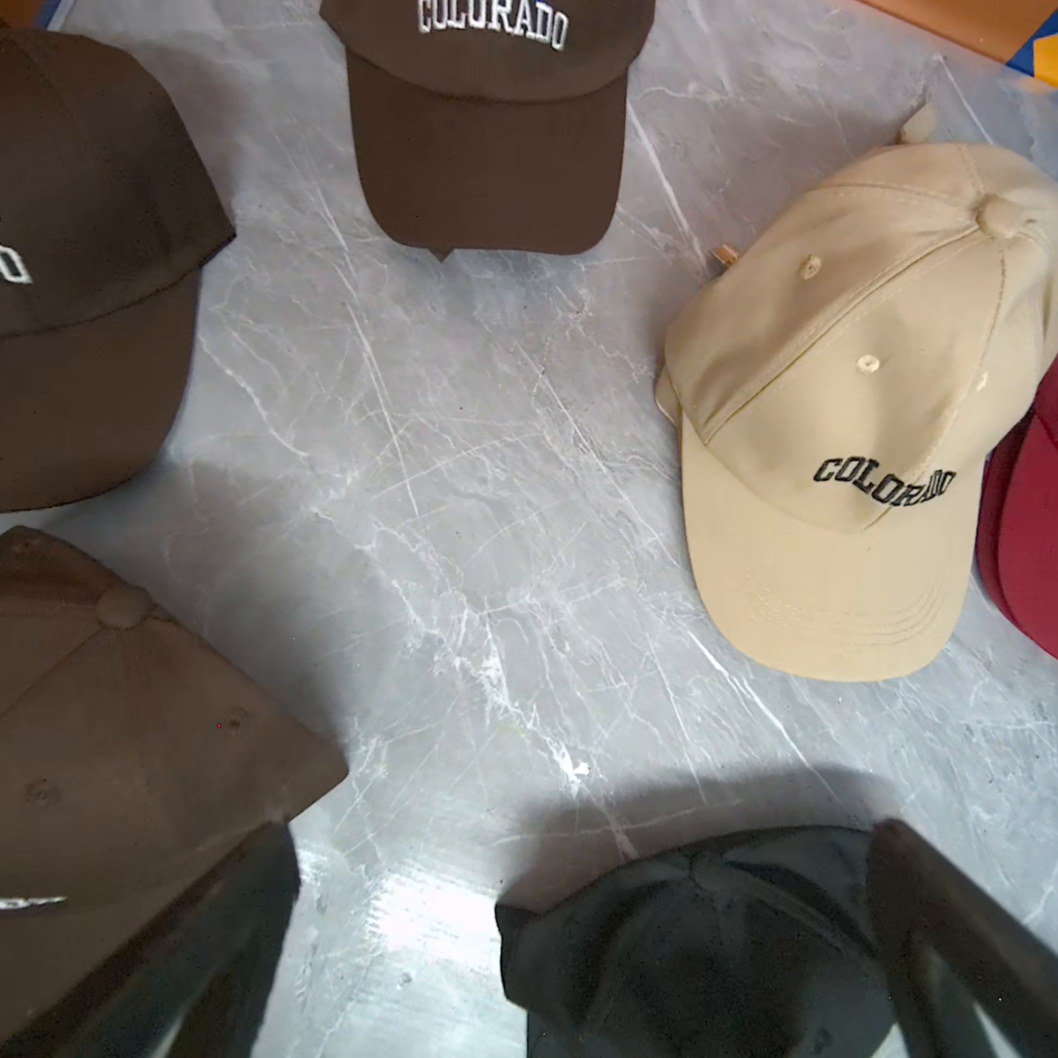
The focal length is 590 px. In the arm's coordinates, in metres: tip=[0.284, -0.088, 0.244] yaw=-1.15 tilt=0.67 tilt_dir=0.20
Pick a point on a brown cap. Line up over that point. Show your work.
Brown cap: at (78, 755)
Spot straight below the gripper: (514, 697)
Offset right in the image ≈ -0.150 m
Offset up in the image ≈ -0.005 m
Image right, in the arm's axes = (cos(yaw), sin(yaw)) = (cos(-1.15), sin(-1.15)) = (0.408, -0.913)
Image up, in the arm's axes = (-sin(yaw), cos(yaw)) = (0.913, 0.408)
Move = offset right × image right + offset up × image up = -0.150 × (0.408, -0.913) + (-0.005) × (0.913, 0.408) = (-0.066, 0.135) m
Target = tip + move = (0.284, -0.088) + (-0.066, 0.135) = (0.218, 0.047) m
Distance to move = √((-0.066)² + 0.135²) = 0.150 m
Already lined up (within 0.02 m)? 0.150 ≥ 0.02, so no
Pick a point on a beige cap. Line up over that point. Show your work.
Beige cap: at (853, 365)
Spot straight below the gripper: (514, 697)
Offset right in the image ≈ 0.136 m
Offset up in the image ≈ 0.137 m
Image right, in the arm's axes = (cos(yaw), sin(yaw)) = (cos(-1.15), sin(-1.15)) = (0.408, -0.913)
Image up, in the arm's axes = (-sin(yaw), cos(yaw)) = (0.913, 0.408)
Move = offset right × image right + offset up × image up = 0.136 × (0.408, -0.913) + 0.137 × (0.913, 0.408) = (0.181, -0.068) m
Target = tip + move = (0.284, -0.088) + (0.181, -0.068) = (0.465, -0.156) m
Distance to move = √(0.181² + (-0.068)²) = 0.193 m
Already lined up (within 0.02 m)? 0.193 ≥ 0.02, so no
